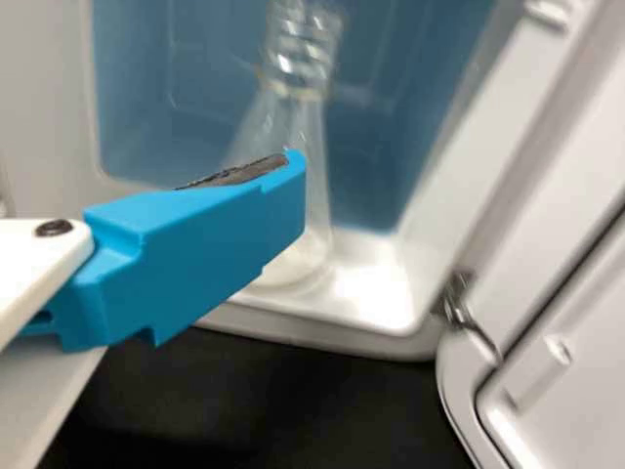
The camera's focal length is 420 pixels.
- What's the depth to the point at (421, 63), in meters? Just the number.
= 0.332
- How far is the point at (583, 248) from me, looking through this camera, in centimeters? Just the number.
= 15.7
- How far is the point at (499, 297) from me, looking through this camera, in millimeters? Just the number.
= 193
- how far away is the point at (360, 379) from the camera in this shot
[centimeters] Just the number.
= 24.1
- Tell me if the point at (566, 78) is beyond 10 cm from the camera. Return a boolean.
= true
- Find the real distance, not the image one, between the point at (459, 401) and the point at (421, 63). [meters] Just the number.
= 0.246
